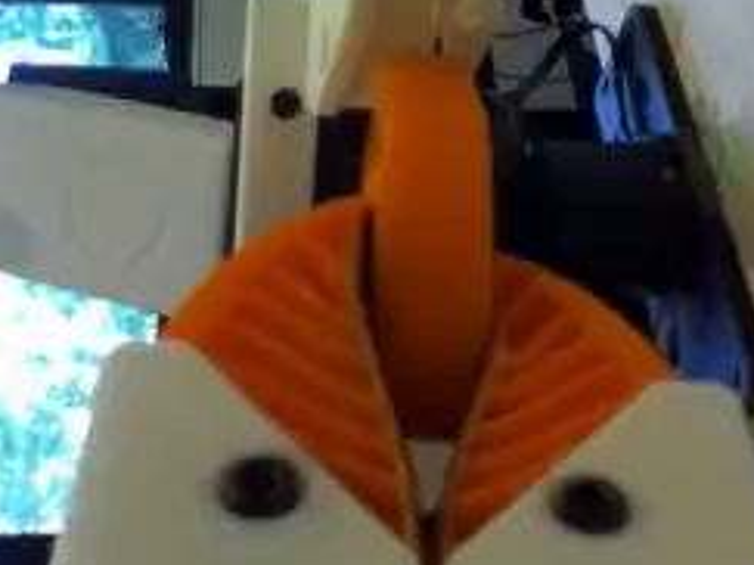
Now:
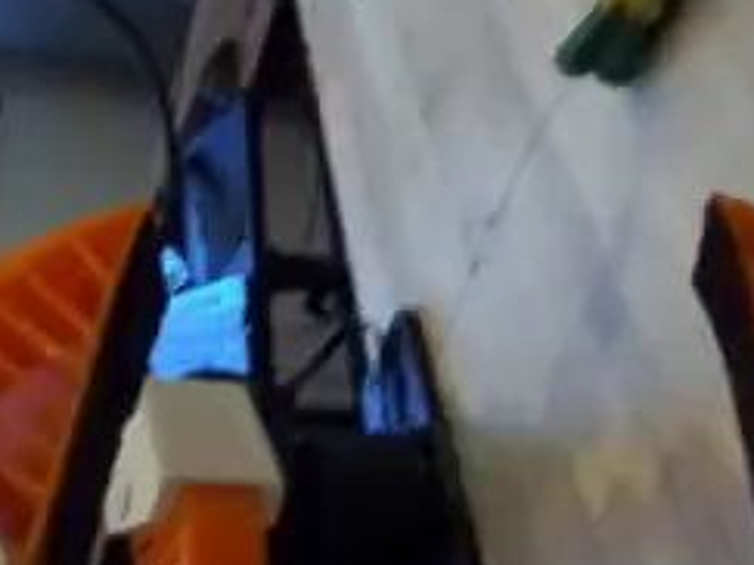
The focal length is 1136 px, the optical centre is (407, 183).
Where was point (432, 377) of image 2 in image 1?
[676, 78]
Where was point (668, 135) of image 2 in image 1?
out of view
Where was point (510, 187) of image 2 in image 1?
out of view
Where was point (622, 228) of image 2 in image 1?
out of view
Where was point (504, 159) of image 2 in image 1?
out of view
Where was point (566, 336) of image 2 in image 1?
out of view
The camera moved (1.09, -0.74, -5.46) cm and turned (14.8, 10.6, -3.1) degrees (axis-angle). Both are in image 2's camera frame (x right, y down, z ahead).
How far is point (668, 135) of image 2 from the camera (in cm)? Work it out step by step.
Same point in image 1: out of view, so can't triangulate
Depth by eye: about 42.6 cm
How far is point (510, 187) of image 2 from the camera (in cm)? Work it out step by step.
Same point in image 1: out of view, so can't triangulate
Depth by eye: about 55.0 cm
